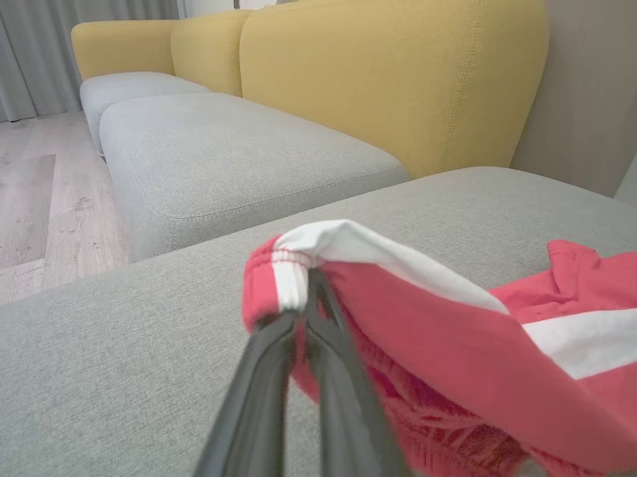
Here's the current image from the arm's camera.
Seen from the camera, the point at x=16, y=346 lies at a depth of 217 millimeters.
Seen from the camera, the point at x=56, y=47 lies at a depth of 2533 millimeters.
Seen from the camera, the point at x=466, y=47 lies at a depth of 640 millimeters.
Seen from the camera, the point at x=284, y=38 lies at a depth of 1112 millimeters.
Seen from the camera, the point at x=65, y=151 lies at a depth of 1811 millimeters.
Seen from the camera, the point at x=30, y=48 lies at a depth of 2438 millimeters.
